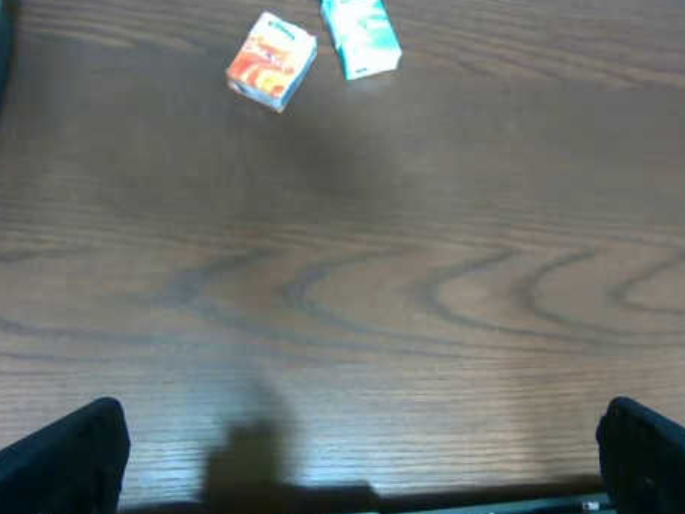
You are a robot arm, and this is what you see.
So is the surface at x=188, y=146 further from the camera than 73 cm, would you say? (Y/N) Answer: N
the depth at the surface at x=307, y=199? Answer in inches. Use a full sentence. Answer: The range from the camera to the surface at x=307, y=199 is 16.8 in.
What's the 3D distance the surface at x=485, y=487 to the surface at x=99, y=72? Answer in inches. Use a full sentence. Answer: Going straight from the surface at x=485, y=487 to the surface at x=99, y=72 covers 18.9 in.
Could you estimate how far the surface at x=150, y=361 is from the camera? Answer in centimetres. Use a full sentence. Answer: The distance between the lens and the surface at x=150, y=361 is 38.2 cm.
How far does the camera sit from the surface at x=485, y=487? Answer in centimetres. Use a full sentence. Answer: The surface at x=485, y=487 has a depth from the camera of 40.1 cm.
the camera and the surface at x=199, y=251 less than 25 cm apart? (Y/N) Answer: N
